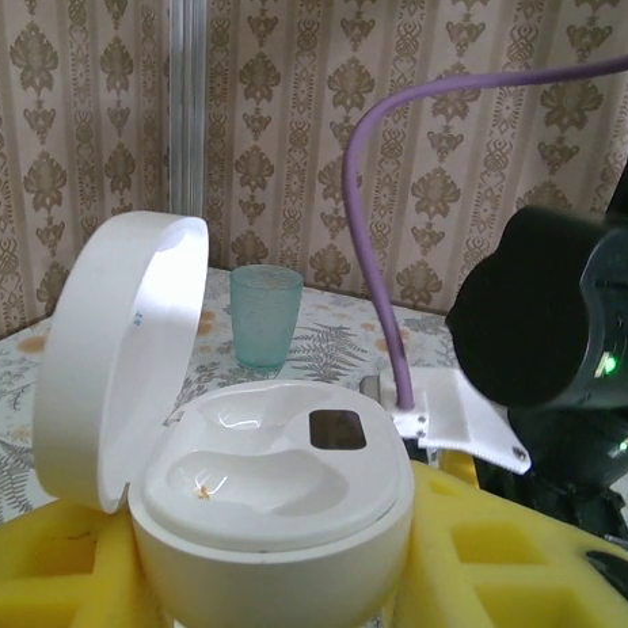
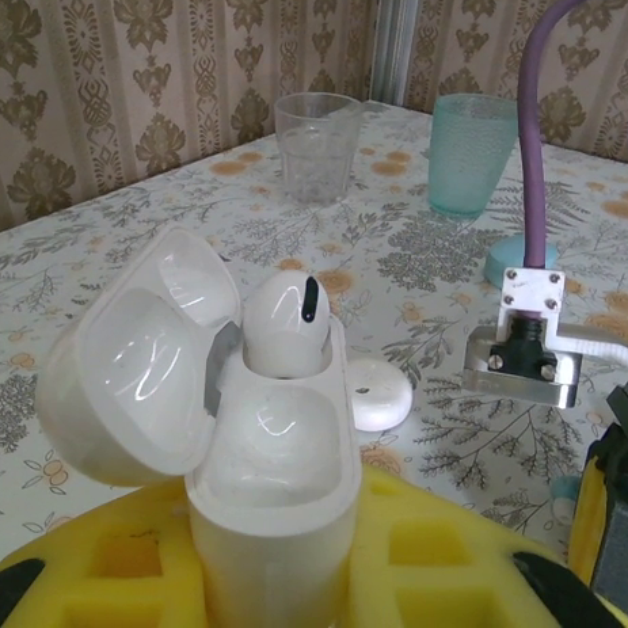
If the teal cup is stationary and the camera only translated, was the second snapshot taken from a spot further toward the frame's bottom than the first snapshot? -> yes
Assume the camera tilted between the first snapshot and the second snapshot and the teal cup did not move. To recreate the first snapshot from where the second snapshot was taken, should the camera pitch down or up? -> up
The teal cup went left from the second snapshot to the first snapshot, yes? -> yes
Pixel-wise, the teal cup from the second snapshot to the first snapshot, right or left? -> left
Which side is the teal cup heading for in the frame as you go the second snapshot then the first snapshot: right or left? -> left
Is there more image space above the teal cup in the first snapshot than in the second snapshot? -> yes
